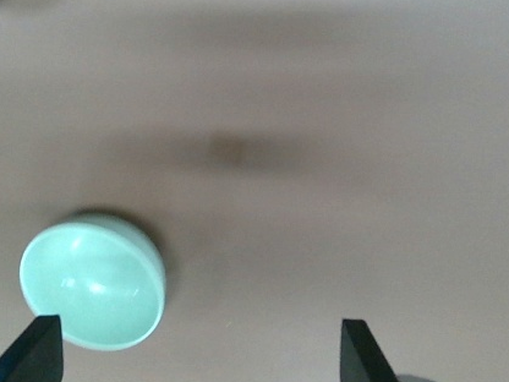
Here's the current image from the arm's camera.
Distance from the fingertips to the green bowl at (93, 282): 32.5 centimeters.
